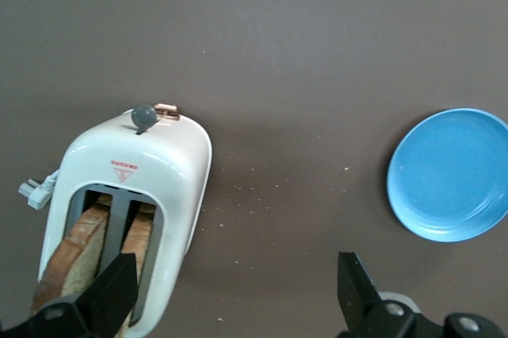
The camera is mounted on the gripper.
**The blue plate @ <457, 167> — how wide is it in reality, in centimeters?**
19.8 centimeters

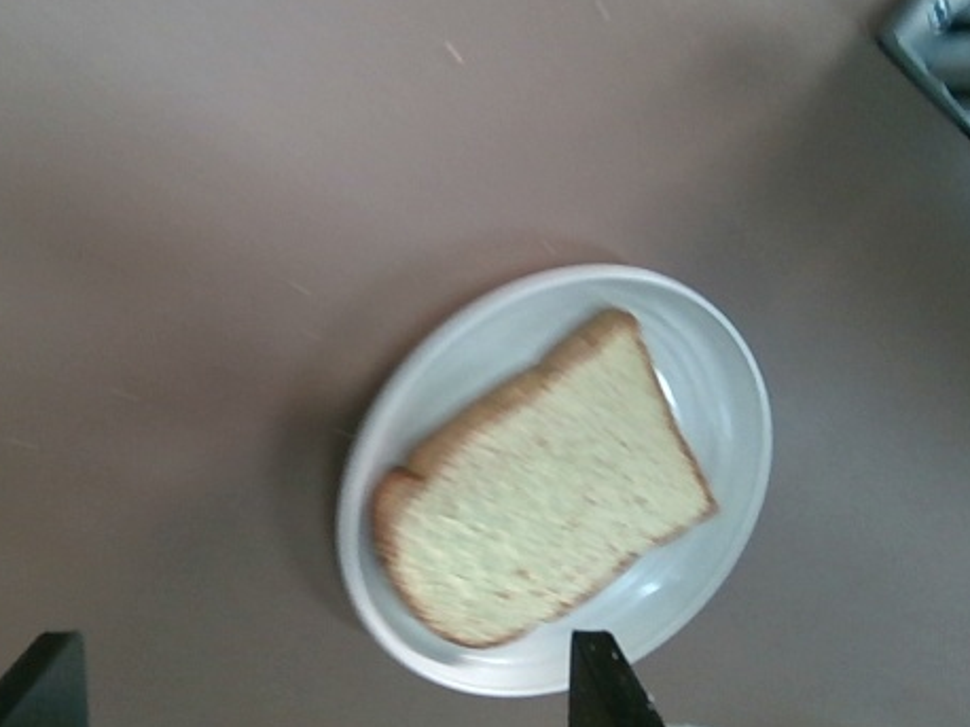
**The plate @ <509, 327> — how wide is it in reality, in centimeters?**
20.7 centimeters

